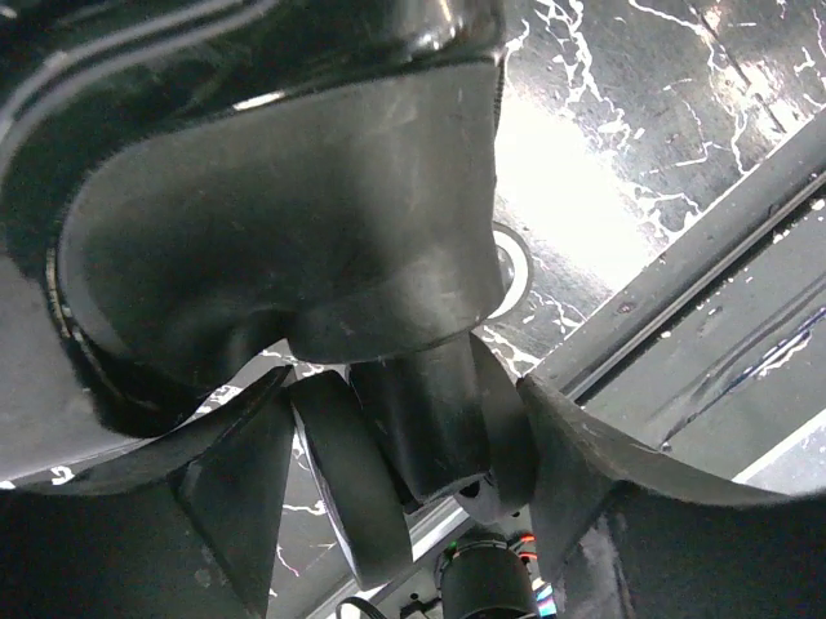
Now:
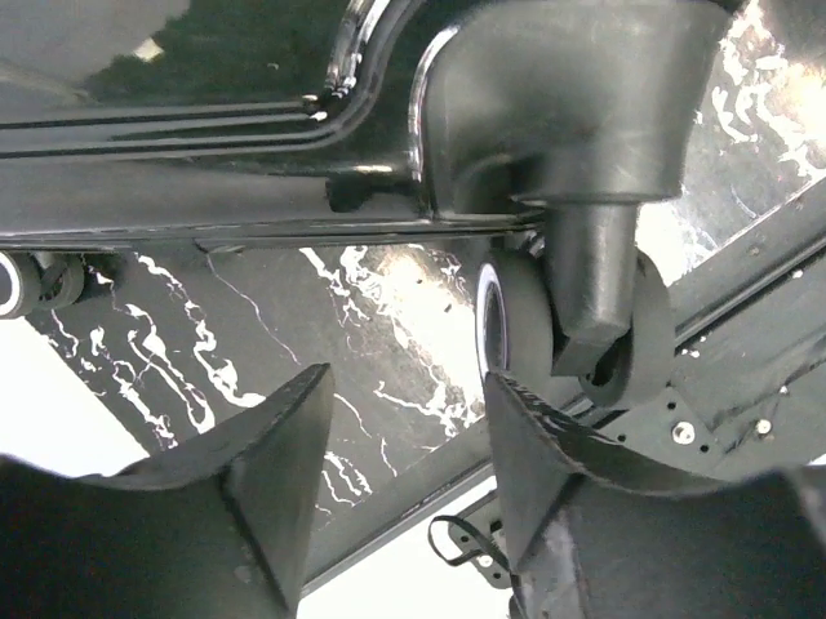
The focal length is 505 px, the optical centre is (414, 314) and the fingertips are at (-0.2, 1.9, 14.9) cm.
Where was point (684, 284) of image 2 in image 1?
[559, 352]
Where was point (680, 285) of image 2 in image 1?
[556, 354]
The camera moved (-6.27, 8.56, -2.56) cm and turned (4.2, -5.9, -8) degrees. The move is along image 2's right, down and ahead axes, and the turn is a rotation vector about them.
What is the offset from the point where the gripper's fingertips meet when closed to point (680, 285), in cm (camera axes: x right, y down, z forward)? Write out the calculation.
In image 1: (556, 354)
Lens distortion: small
With the camera's turn undone = (556, 354) rotated by (-4.2, 5.9, 8) degrees = (606, 418)
Parallax in y = 418 − 285 = 133 px
Pixels from centre = 418 − 314 = 104 px
Depth = (focal length × move down − pixels from centre × move ahead) / parallax = (505 × 8.56 − 104 × (-2.56)) / 133 = (4322.8 − (-266.24)) / 133 = 4589.04 / 133 = 34.5 cm
Right of the camera ≈ 18.4 cm
Down from the camera ≈ -2.0 cm
Offset = (right, down, depth) − fingertips = (18.4, -2.0, 34.5) − (-0.2, 1.9, 14.9) = (18.6, -3.9, 19.6) cm
Between the fingers? no
